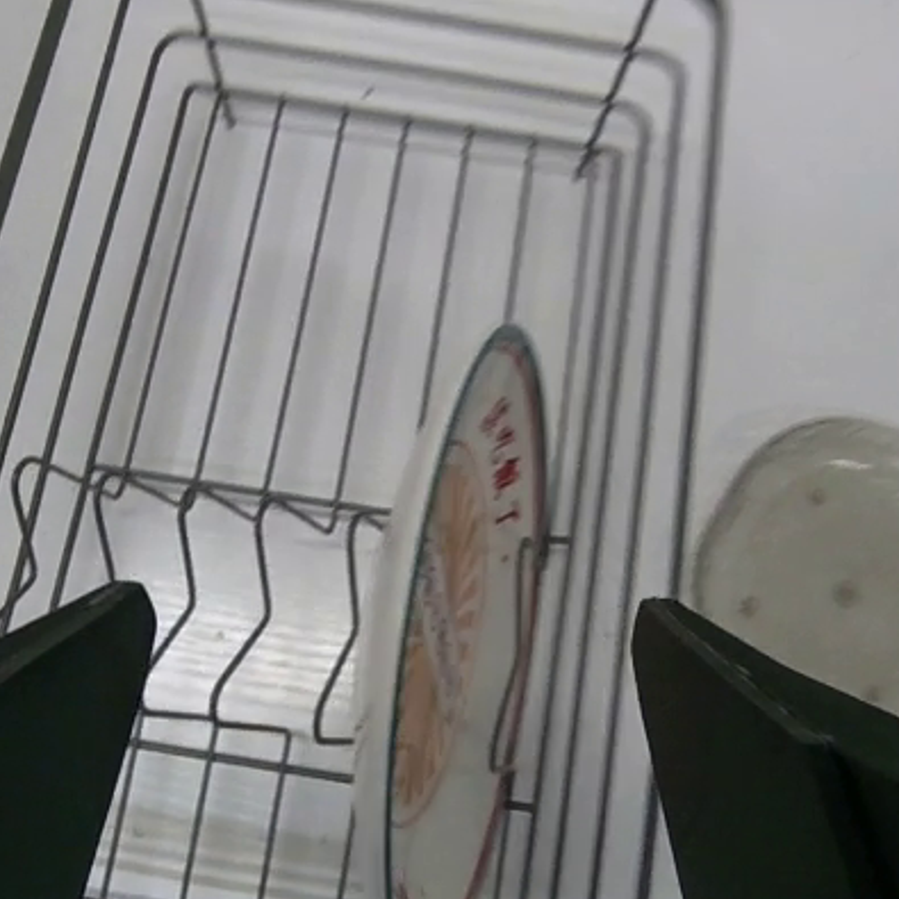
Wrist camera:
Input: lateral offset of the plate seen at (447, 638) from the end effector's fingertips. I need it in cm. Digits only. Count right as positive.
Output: +1.3
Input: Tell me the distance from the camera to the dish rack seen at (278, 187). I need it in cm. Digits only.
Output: 43.3
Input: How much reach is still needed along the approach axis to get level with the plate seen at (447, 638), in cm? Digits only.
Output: 7.2
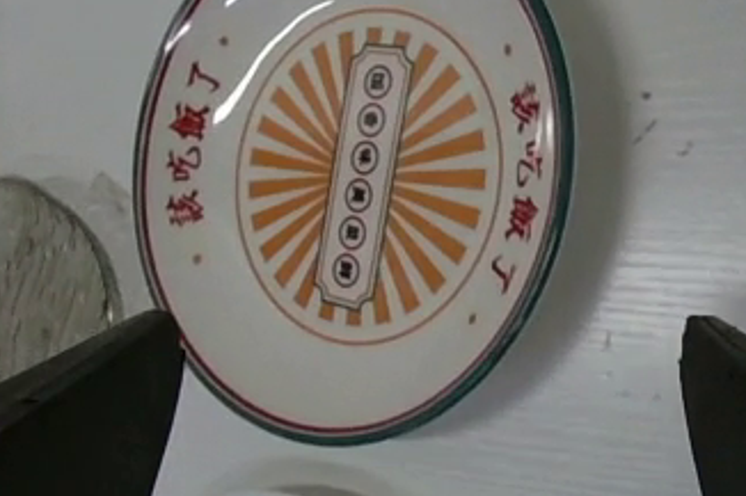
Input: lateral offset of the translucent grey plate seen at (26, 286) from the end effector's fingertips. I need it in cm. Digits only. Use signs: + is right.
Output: -21.2
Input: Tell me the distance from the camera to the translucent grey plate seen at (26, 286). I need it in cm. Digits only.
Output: 44.4
